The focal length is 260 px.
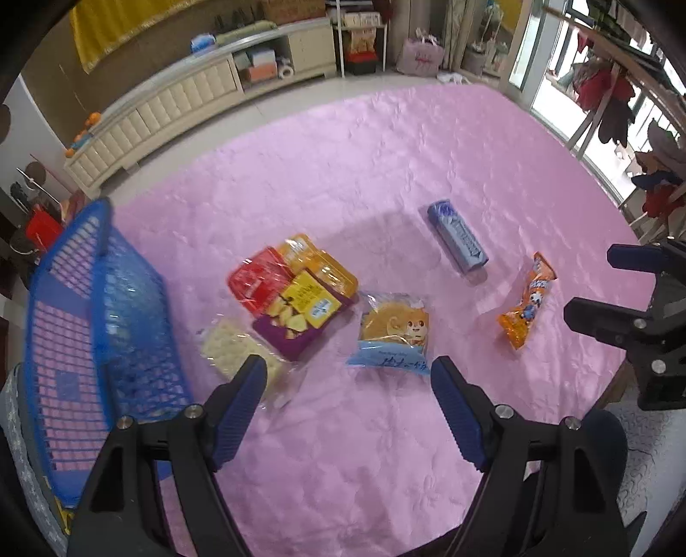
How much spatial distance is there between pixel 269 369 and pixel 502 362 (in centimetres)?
20.3

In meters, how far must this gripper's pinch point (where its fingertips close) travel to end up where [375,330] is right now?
0.072

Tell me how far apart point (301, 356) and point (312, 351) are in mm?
10

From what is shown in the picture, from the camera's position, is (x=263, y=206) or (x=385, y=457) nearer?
(x=385, y=457)

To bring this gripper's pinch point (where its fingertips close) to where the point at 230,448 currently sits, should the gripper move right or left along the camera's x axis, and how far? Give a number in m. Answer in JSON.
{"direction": "left", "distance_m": 0.038}

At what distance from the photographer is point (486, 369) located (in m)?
0.200

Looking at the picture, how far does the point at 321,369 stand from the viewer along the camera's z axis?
20.9 cm

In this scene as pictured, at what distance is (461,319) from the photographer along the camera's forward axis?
0.219 m

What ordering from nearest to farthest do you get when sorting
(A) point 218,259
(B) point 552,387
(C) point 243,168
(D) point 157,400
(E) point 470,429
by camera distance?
(E) point 470,429
(D) point 157,400
(B) point 552,387
(A) point 218,259
(C) point 243,168

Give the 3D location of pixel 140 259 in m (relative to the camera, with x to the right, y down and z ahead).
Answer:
(-0.211, -0.029, 0.206)

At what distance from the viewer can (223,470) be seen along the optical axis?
17.3cm

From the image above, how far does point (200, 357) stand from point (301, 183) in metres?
0.221

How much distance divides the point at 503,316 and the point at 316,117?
37.5 cm

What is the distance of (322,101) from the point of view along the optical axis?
108.8 centimetres

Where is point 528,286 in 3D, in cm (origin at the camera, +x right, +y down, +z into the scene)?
(18.0, -0.1, 21.7)

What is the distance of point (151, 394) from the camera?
145 mm

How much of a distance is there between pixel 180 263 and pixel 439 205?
291 mm

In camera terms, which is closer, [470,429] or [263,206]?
[470,429]

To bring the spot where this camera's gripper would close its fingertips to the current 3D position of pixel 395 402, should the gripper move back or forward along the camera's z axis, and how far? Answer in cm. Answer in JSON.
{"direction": "forward", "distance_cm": 6.5}

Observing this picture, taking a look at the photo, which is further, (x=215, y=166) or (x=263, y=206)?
(x=215, y=166)

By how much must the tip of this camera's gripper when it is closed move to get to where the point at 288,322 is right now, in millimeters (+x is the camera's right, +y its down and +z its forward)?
(-49, -5, 84)

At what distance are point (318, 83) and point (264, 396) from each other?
160.8 centimetres

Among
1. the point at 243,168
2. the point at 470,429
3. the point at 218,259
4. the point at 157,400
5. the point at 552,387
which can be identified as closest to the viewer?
the point at 470,429

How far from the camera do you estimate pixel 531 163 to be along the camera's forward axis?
30.0 centimetres

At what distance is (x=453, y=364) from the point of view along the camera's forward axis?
98 millimetres

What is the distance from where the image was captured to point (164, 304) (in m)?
0.233

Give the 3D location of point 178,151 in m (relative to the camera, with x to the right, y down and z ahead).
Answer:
(-0.880, -0.704, 1.025)
